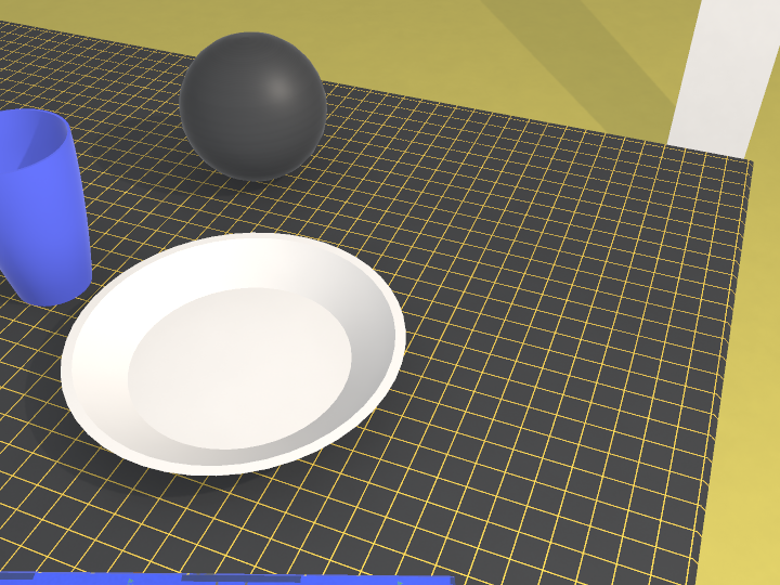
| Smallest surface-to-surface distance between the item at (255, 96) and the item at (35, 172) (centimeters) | 6.4 centimeters |
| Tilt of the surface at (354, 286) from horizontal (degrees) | 38° |
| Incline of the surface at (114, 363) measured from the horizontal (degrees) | 37° |
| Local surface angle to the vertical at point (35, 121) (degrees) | 2° |
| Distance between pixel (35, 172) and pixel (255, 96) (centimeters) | 11.0 centimeters |
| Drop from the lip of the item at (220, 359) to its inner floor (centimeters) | 1.4 centimeters |
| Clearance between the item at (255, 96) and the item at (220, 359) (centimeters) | 4.5 centimeters |
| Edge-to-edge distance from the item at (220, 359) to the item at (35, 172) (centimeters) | 2.1 centimeters |
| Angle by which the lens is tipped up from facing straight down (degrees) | 48° |
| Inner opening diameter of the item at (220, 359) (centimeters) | 12.5 centimeters |
